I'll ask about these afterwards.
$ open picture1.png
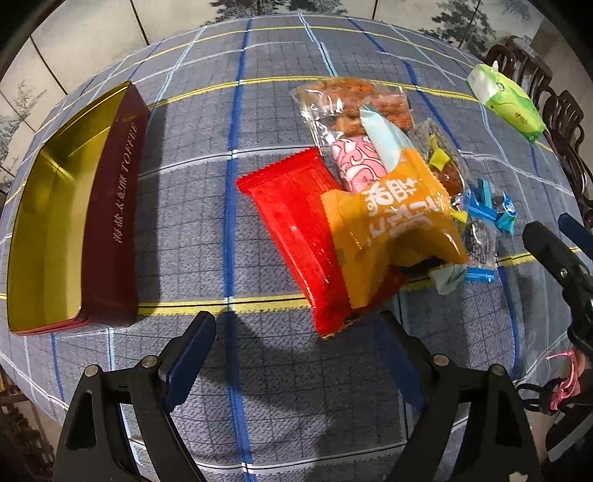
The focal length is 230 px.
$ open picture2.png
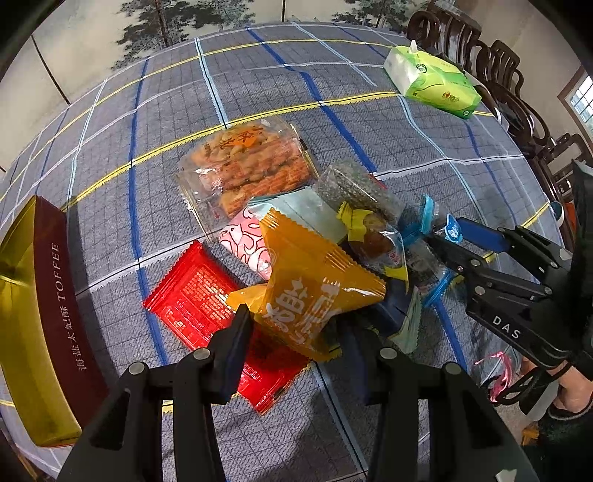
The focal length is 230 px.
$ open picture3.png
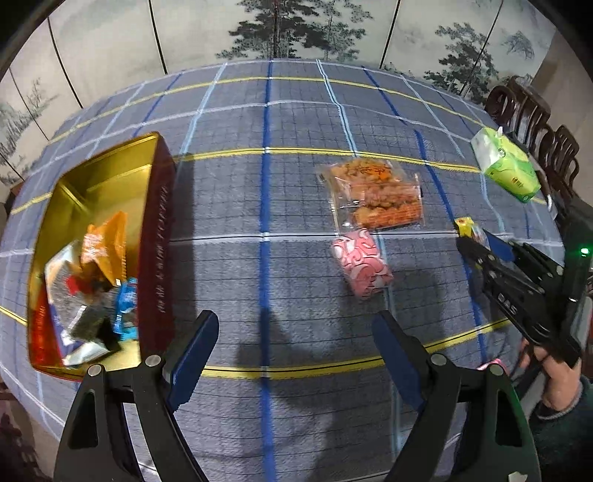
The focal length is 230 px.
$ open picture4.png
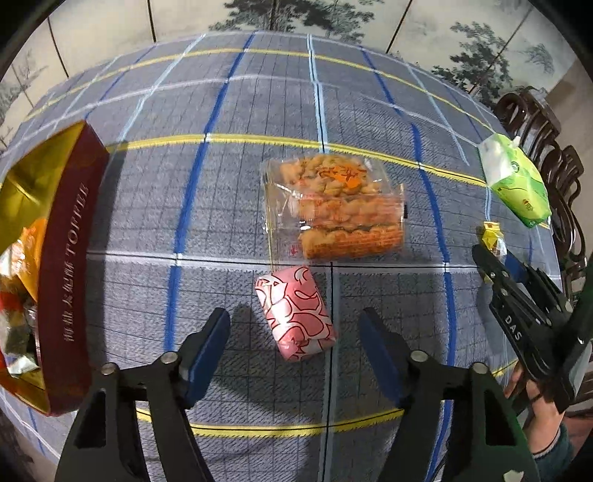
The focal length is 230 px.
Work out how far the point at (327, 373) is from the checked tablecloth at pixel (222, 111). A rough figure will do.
It comes to 0.24 metres.
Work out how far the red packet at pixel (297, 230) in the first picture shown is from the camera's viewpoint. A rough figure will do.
I'd estimate 0.13 metres.
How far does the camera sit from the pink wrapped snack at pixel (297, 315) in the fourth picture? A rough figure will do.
That's 0.12 metres.
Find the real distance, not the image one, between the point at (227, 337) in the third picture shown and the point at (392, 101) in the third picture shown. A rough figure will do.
Just about 0.44 metres.
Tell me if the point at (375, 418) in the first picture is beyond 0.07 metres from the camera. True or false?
true
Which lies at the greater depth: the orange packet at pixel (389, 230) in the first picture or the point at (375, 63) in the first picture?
The point at (375, 63) in the first picture lies farther out.
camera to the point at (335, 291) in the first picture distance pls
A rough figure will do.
About 0.12 metres.
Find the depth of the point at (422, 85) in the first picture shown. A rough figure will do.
It's about 0.20 metres away.
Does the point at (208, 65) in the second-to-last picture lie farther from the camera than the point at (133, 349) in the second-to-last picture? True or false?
true
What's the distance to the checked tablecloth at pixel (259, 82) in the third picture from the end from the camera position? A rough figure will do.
About 0.22 metres.
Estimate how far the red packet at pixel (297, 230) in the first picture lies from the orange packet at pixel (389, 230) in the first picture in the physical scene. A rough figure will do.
About 0.05 metres.
